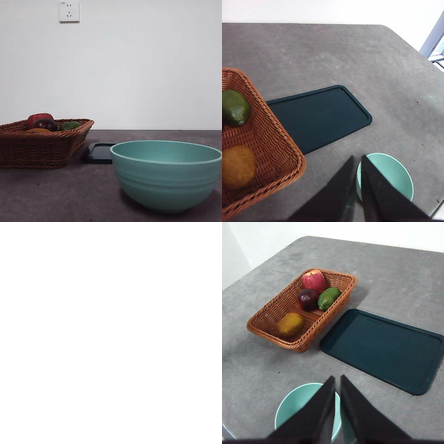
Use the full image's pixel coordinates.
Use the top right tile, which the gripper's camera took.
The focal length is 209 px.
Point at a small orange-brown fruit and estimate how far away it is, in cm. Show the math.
Location: (235, 165)
Edge pixels: (237, 146), (237, 188)
Span in pixels = 188 - 146 = 42 px
Physical span ≈ 6.9 cm
Distance = focal length × physical span / span in pixels = 209 × 6.9 / 42 = 34.3 cm
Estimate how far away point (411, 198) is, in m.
0.403
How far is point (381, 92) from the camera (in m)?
0.714
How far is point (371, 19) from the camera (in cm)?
109.7
